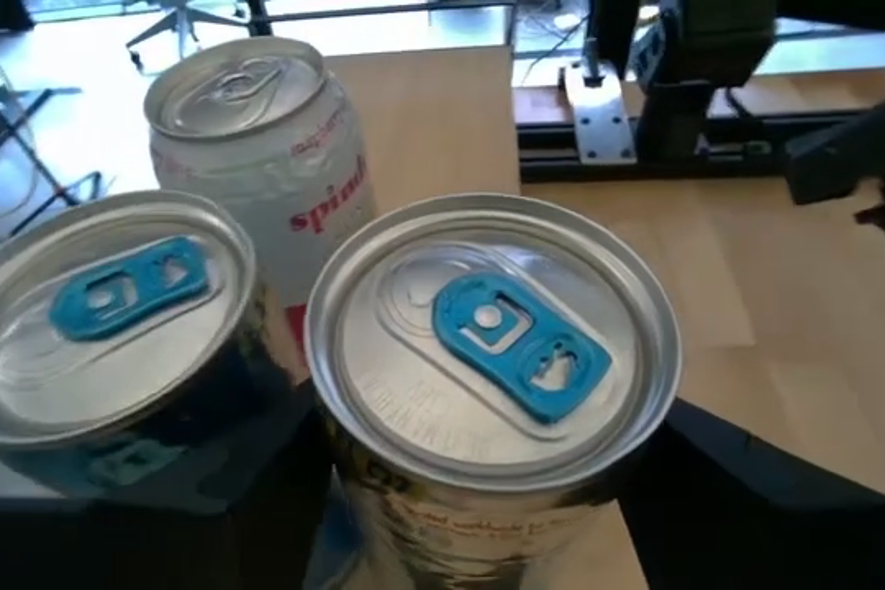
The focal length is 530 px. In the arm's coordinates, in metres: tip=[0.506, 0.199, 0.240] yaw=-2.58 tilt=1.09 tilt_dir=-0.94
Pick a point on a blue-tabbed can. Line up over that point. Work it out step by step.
Blue-tabbed can: pixel (492, 385)
Where the gripper would land: (455, 392)
Gap right in the picture ~ 0.006 m
Gap up in the picture ~ -0.015 m
Picture right, in the arm's axes = (cos(yaw), sin(yaw)) = (cos(-2.58), sin(-2.58)) = (-0.846, -0.533)
Picture up, in the arm's axes = (-sin(yaw), cos(yaw)) = (0.533, -0.846)
Move = gap right * picture right + gap up * picture up = 0.006 * (-0.846, -0.533) + (-0.015) * (0.533, -0.846) = (-0.013, 0.009) m
Goal = tip + move = (0.506, 0.199) + (-0.013, 0.009) = (0.493, 0.208) m
Distance to move = sqrt((-0.013)**2 + 0.009**2) = 0.016 m
Lined up before the move (within 0.02 m)? 0.016 < 0.02, so yes
